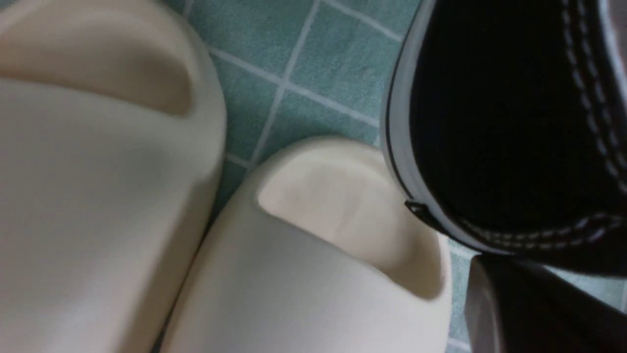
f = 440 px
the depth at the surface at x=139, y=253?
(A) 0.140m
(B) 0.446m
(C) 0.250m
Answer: (A) 0.140m
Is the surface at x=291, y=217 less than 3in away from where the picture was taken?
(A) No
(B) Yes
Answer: (A) No
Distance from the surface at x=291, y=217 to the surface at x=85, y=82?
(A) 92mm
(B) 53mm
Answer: (A) 92mm
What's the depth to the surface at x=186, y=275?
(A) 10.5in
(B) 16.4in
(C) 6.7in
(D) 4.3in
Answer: (C) 6.7in
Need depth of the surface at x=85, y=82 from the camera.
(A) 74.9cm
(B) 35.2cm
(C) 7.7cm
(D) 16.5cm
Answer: (D) 16.5cm
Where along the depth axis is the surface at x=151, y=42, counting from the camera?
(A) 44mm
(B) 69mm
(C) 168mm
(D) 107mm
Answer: (C) 168mm
